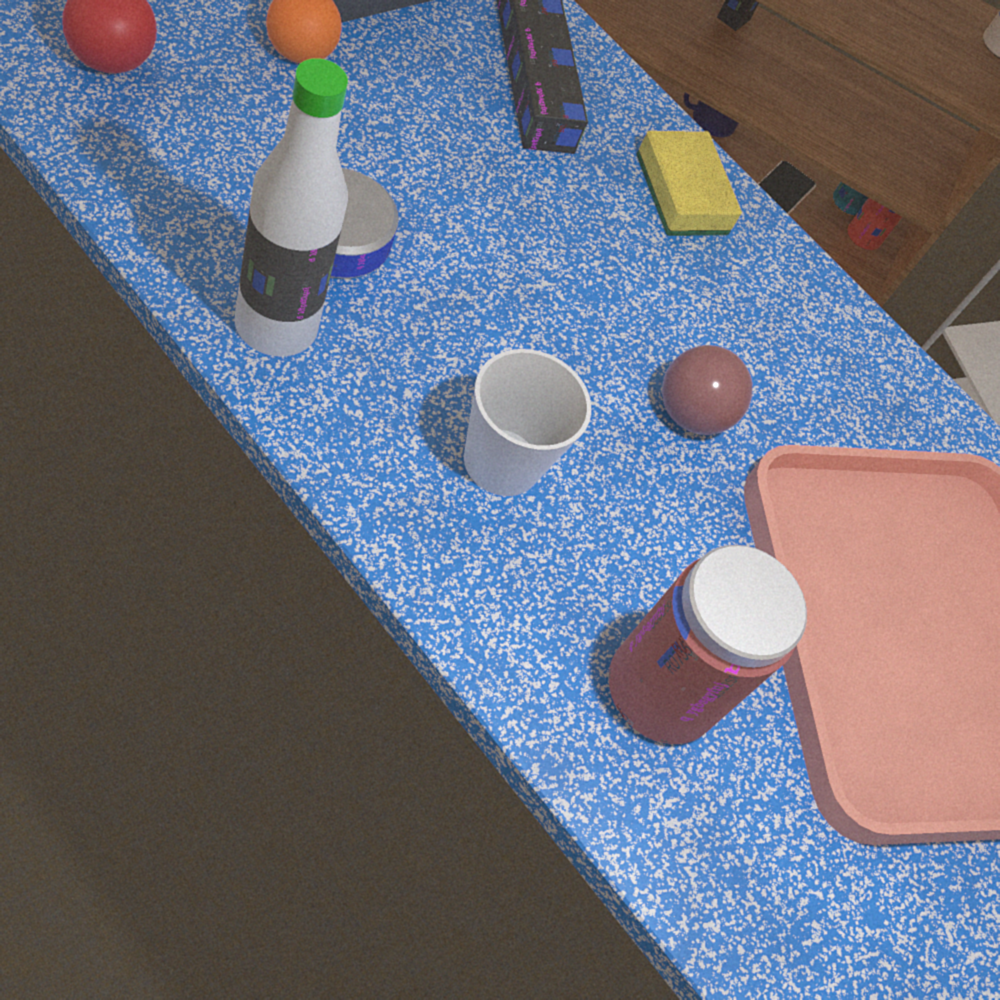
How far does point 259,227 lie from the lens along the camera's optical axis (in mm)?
816

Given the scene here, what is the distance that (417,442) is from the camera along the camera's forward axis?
90.9 centimetres

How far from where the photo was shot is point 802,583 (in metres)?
0.931

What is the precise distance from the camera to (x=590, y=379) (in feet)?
3.211

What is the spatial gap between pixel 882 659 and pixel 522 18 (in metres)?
0.617

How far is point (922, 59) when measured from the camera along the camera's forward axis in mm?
1893

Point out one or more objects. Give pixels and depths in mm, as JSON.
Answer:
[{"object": "cup", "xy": [525, 413], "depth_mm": 913}, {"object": "sponge", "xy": [688, 183], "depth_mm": 1073}]

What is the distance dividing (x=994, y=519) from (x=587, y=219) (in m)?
0.405

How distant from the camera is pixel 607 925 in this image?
1745mm

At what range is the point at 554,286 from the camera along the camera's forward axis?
101.7 cm

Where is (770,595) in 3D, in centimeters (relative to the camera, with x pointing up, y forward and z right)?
(-5.6, 74.9, 15.8)

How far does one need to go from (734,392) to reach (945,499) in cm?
21.0

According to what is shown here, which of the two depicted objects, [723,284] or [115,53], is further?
[723,284]

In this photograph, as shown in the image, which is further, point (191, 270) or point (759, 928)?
point (191, 270)

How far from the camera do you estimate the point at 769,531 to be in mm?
920

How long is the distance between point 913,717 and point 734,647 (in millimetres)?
243

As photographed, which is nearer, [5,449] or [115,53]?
[115,53]

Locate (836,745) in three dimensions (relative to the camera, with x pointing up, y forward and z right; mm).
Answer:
(-166, 871, 228)
